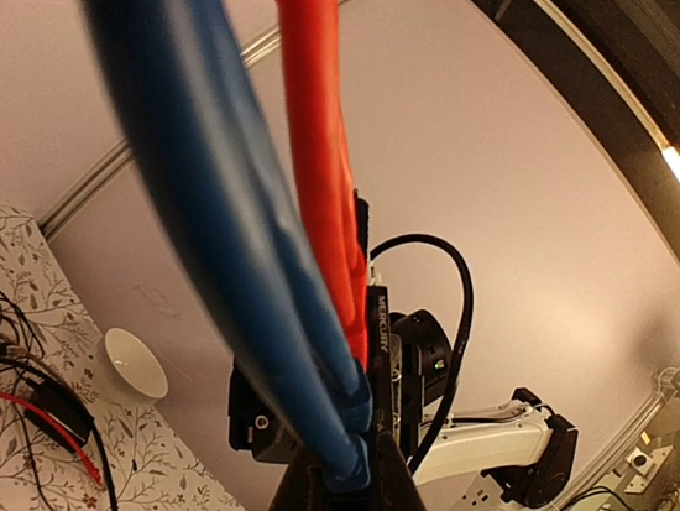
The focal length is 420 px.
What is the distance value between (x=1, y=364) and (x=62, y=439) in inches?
4.14

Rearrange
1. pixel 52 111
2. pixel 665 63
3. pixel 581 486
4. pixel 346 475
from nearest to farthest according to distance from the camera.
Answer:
pixel 346 475 → pixel 52 111 → pixel 581 486 → pixel 665 63

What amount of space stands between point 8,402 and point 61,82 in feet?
1.328

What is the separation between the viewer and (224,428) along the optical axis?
0.651 metres

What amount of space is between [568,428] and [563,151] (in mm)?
561

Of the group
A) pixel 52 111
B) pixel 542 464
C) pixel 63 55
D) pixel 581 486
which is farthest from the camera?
pixel 581 486

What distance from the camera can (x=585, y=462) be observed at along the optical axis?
666 millimetres

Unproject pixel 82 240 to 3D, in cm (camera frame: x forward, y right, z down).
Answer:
(67.9, -47.6, -2.3)

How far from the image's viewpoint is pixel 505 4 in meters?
2.020

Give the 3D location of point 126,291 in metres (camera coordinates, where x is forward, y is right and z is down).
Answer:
(0.675, -0.374, 0.066)

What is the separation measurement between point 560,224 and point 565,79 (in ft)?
6.515

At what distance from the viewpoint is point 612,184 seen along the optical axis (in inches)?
28.47

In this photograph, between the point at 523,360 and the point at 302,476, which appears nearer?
the point at 302,476

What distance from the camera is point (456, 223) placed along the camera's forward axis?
70.4cm

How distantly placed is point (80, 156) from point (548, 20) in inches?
98.73

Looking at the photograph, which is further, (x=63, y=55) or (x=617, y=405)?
(x=617, y=405)

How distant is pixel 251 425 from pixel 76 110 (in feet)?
1.819

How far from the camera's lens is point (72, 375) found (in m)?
0.460

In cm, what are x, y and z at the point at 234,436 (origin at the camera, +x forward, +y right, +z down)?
(20.4, -5.6, 9.5)

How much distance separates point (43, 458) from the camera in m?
0.318

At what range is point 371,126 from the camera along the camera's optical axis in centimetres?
71.5

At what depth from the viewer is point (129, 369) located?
0.527 metres
